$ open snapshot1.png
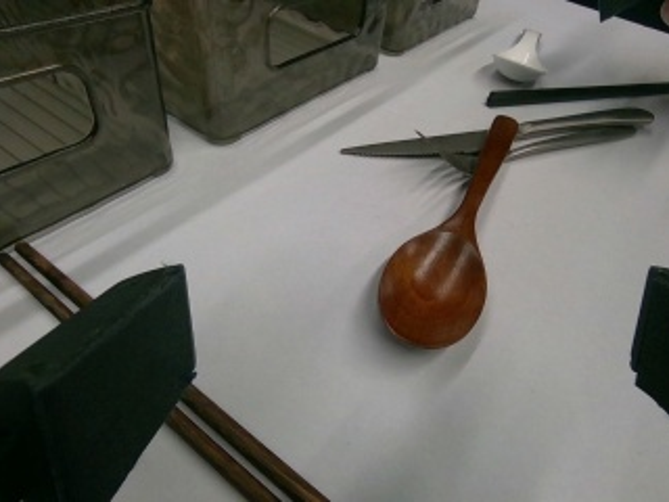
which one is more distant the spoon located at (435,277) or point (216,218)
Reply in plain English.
Looks like point (216,218).
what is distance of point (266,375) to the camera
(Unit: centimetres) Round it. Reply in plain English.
It's roughly 16 cm from the lens.
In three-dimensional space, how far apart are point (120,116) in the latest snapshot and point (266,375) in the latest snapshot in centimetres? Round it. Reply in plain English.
Approximately 12 cm.
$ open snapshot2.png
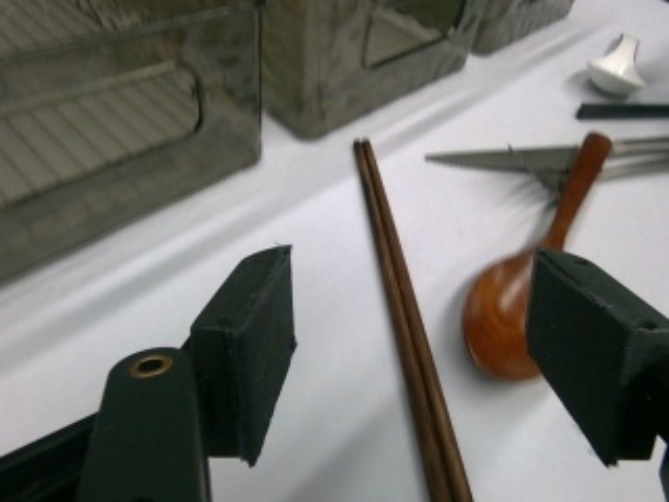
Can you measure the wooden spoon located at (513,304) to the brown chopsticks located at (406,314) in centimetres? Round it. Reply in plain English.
About 4 cm, straight-line.
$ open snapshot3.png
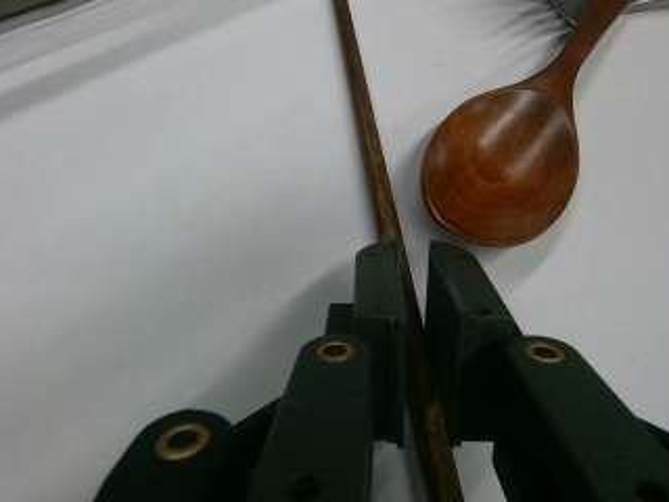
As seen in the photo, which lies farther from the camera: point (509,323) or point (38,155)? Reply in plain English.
Point (38,155), by depth.
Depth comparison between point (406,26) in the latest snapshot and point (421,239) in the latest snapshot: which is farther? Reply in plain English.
Point (406,26) in the latest snapshot is deeper.
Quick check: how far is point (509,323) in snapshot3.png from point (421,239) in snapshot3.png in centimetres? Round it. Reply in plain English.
Best guess: 6 cm.
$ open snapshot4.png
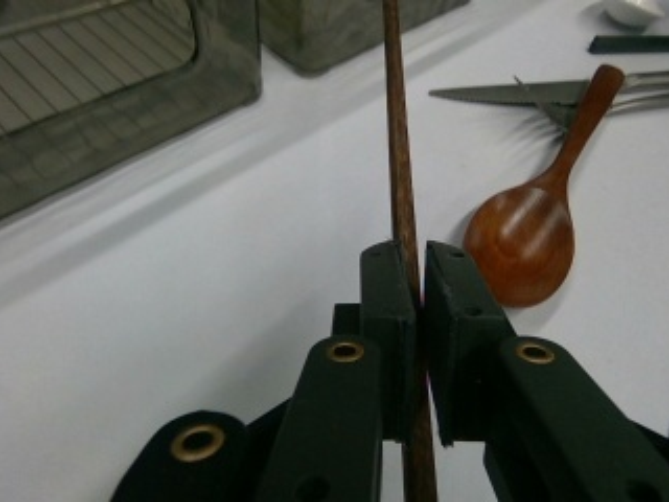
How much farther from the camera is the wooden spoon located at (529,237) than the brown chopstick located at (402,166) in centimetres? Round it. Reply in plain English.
Something like 3 cm.
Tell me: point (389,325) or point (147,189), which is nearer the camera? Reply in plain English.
Point (389,325) is closer.
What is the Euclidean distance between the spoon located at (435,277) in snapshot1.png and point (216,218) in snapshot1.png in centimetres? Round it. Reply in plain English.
About 10 cm, straight-line.
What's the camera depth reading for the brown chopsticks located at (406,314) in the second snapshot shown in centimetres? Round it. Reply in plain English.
18 cm or so.
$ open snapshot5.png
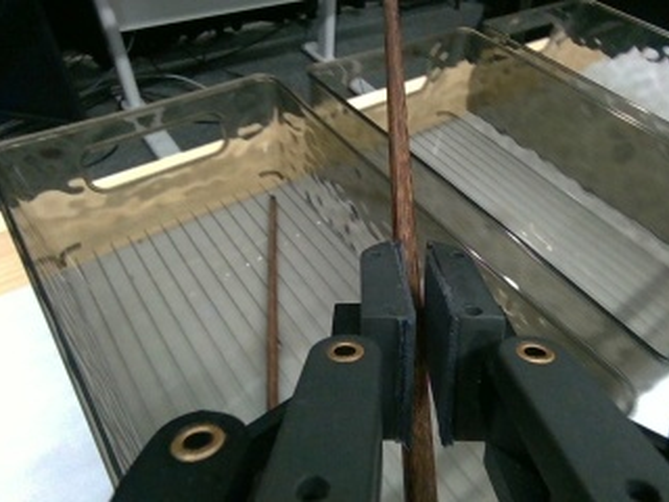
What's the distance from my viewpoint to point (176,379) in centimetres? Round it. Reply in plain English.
About 23 cm from the camera.
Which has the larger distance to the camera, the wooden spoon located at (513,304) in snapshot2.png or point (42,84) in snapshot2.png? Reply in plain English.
That's the wooden spoon located at (513,304) in snapshot2.png.
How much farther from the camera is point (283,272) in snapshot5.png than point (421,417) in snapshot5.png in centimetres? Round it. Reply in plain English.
Point (283,272) in snapshot5.png is 19 cm farther back.
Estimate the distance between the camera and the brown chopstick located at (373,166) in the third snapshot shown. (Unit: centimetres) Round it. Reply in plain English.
I'd say 13 cm.
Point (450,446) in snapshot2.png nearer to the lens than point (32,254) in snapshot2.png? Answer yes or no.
Yes
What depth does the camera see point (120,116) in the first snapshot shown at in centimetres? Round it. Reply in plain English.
Looks like 19 cm.
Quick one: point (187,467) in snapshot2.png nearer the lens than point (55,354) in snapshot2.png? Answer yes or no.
Yes
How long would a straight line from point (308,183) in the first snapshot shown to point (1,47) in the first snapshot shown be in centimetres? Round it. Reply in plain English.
13 cm
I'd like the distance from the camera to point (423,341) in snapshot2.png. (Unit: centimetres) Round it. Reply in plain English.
That's 17 cm.
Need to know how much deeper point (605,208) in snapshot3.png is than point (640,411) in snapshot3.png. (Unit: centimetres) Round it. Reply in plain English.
Looks like 3 cm.
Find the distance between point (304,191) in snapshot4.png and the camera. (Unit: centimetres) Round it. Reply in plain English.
Maybe 19 cm.
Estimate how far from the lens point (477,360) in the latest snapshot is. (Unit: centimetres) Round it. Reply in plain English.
It's roughly 8 cm from the lens.
